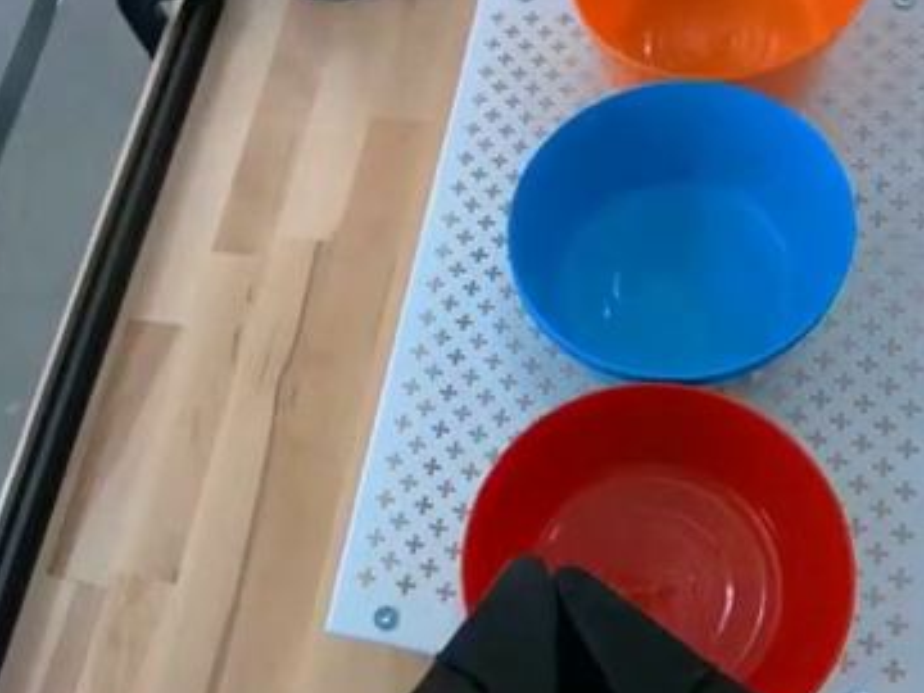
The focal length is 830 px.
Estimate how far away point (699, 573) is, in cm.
28.4
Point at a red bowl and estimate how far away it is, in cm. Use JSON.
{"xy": [658, 488], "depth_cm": 29.2}
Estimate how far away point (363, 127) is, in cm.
55.8
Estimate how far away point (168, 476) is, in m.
0.505
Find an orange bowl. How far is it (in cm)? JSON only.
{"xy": [743, 34], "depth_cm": 35.4}
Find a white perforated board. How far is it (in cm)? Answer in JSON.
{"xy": [481, 373], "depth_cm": 34.2}
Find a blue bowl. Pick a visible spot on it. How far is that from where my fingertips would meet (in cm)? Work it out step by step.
Where the fingertips would meet: pixel (561, 600), depth ~ 11.0 cm
Blue bowl: pixel (678, 229), depth ~ 33.2 cm
Ahead = object depth - fingertip depth = 33.2 - 11.0 = 22.2 cm
Right of the fingertips ~ 6.8 cm
Down from the fingertips ~ -10.9 cm
Distance = sqrt(ahead**2 + right**2 + down**2) = sqrt(22.2**2 + 6.8**2 + (-10.9)**2) = 25.6 cm
